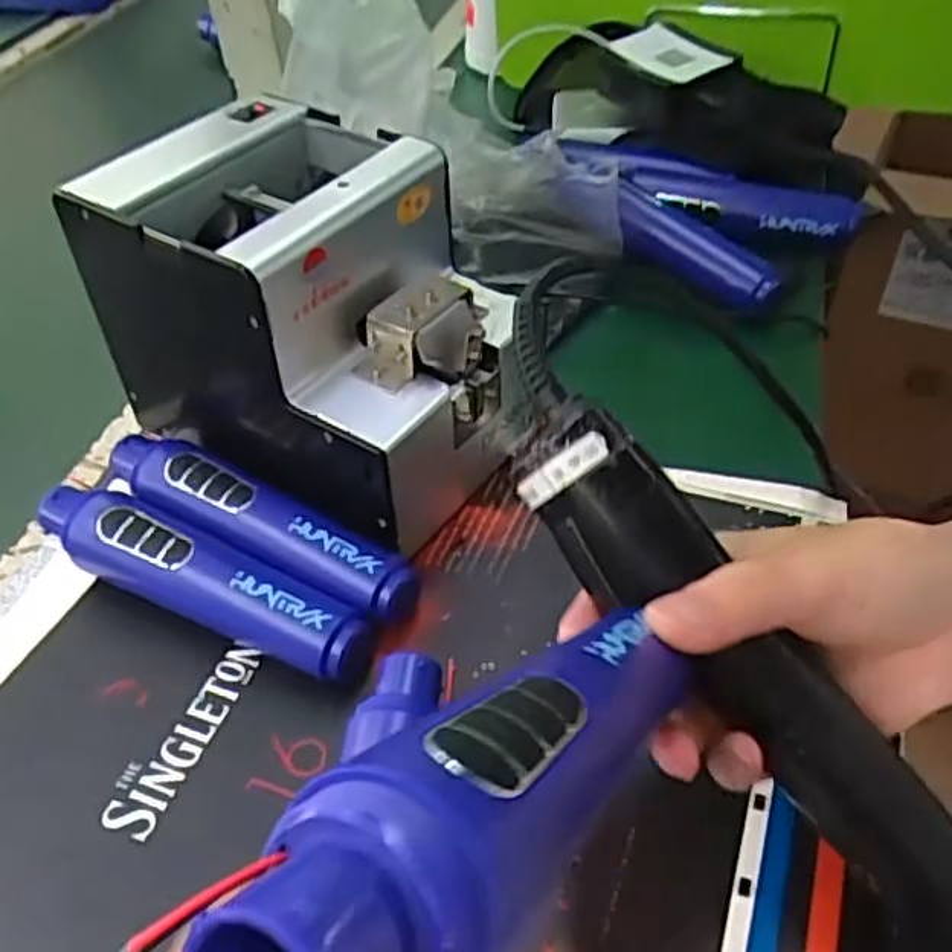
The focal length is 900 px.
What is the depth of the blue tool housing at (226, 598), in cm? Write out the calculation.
Opposite edges: (42, 502), (367, 664)
Physical span ~ 16.3 cm
Apparent span = sqrt((367 - 42)**2 + (664 - 502)**2) = 363 px
Depth = focal length * physical span / apparent span = 900 * 16.3 / 363 = 40.4 cm
